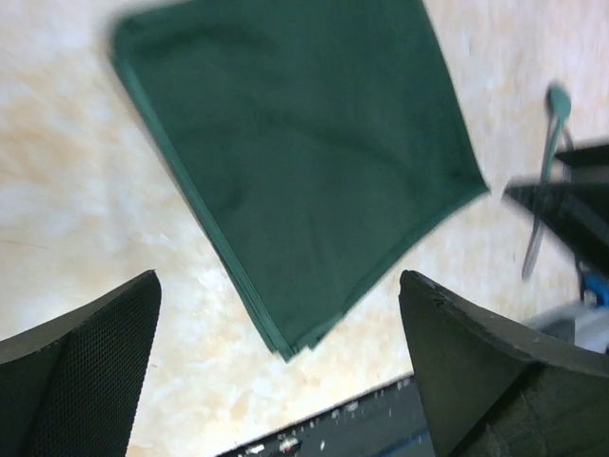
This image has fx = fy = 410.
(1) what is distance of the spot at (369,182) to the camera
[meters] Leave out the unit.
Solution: 0.338
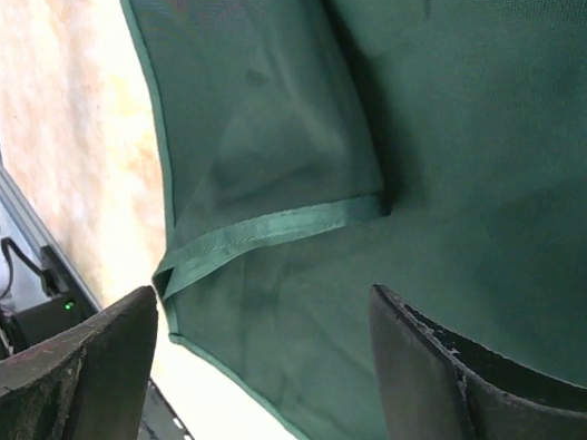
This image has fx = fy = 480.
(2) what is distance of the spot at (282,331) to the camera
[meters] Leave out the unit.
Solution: 0.250
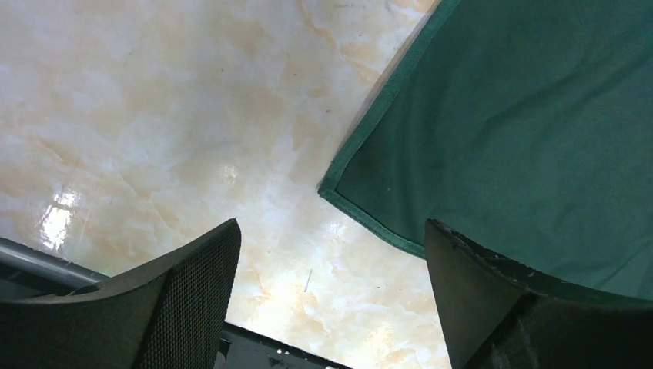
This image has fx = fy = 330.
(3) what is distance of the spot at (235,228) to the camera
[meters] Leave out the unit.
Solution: 0.142
